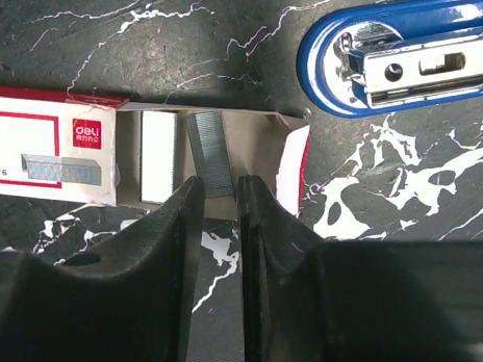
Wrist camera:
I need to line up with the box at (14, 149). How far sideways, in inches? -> left by 2.8 in
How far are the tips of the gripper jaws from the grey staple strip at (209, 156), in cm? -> about 1.1 cm
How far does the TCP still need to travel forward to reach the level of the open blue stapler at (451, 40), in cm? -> about 1.0 cm
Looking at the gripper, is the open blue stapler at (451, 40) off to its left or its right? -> right
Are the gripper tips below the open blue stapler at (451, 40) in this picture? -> yes
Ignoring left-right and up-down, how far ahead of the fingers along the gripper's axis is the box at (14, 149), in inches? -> about 0.2 in
